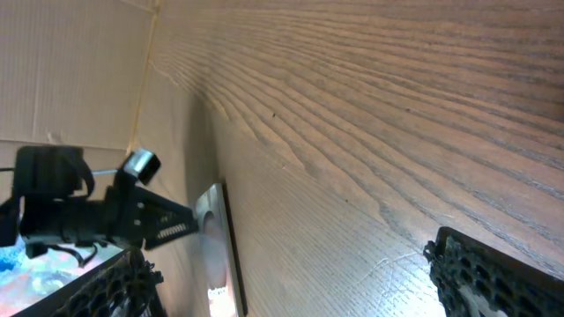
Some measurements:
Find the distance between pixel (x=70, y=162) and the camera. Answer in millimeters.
About 350 mm.
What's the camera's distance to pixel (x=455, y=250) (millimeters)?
Around 84 mm.
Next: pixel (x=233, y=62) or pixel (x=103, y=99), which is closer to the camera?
Pixel (x=233, y=62) is closer.
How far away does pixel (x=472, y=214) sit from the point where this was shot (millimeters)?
Its depth is about 152 mm.
